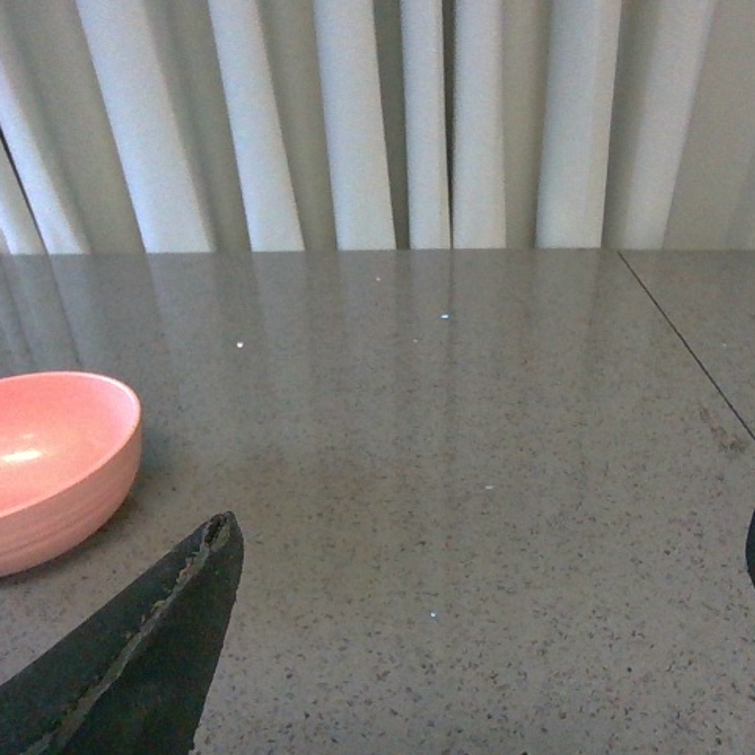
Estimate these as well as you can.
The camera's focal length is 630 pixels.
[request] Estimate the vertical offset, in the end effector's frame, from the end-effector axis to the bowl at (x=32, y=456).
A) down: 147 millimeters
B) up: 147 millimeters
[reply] A
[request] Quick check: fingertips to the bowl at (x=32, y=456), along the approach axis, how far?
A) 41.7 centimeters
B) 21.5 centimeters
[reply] B
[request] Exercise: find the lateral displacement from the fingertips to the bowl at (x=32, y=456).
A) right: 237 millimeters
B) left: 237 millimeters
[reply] B
